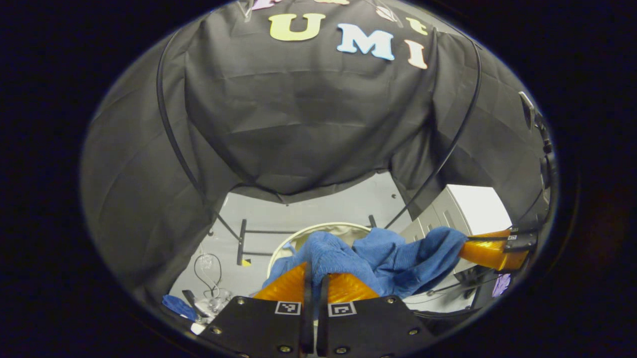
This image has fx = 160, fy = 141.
| point 401,162 distance from viewpoint | 119.0 cm |
| depth to point 322,101 | 78.5 cm |
| depth reading for point 379,146 | 105.9 cm |
| dist point 401,162 to point 308,151 | 77.8 cm |
